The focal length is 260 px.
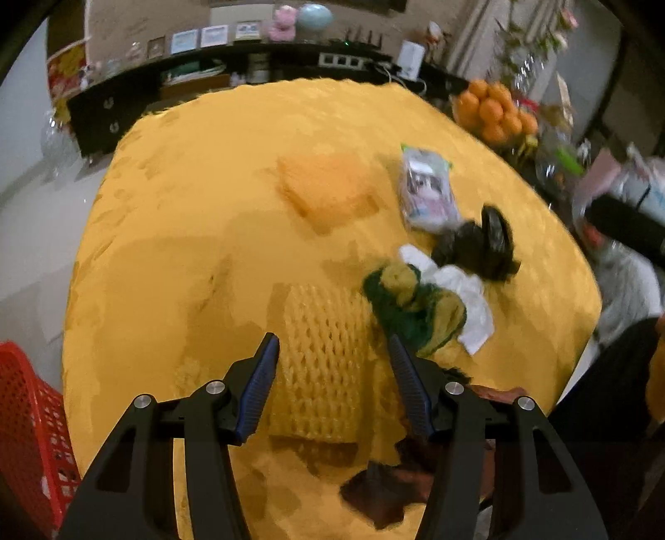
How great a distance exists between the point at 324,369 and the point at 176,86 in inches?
54.08

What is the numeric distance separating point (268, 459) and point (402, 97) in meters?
0.677

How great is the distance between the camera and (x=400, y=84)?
1111mm

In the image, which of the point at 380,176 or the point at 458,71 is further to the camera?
the point at 458,71

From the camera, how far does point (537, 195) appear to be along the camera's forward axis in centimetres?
31.1

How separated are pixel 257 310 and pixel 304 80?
1.850 ft

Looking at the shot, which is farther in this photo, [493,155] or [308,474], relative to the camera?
[493,155]

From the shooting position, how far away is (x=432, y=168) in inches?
8.28

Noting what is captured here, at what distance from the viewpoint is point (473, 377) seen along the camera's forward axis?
14.0 cm

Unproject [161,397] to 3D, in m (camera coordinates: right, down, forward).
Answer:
(-0.092, 0.065, 0.104)

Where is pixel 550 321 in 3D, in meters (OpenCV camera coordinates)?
(0.206, 0.042, 0.177)

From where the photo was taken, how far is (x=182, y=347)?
0.123 metres

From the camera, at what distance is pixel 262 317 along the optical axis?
14.3 cm

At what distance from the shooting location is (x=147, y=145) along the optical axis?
0.779 feet

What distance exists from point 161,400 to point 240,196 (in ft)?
0.538

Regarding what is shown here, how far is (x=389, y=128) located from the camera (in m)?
0.340

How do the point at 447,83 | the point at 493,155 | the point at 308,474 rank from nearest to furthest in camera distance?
the point at 308,474 < the point at 493,155 < the point at 447,83

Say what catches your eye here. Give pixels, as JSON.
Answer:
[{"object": "red mesh basket", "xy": [29, 423]}, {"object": "green-yellow net", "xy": [411, 299]}, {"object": "yellow foam net", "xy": [324, 353]}, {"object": "brown wrapper", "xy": [395, 490]}]
